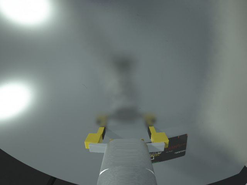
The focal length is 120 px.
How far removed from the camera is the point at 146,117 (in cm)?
17.7

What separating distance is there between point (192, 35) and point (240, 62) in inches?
4.97

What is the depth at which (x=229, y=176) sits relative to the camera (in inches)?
9.23

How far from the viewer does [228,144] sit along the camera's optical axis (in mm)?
196

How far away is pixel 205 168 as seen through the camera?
211 millimetres

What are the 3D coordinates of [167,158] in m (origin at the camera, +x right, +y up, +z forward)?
(0.082, -0.123, 0.196)

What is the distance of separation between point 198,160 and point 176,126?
12.4 centimetres

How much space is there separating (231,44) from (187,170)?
273mm

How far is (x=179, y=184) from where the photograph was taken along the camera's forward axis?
222 millimetres

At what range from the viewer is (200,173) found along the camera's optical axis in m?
0.214

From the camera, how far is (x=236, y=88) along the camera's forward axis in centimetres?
16.5

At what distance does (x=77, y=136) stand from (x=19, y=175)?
2.793 metres

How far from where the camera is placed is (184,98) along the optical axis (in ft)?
0.556

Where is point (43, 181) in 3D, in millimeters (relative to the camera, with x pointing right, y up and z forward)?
(-1349, -1505, 1344)
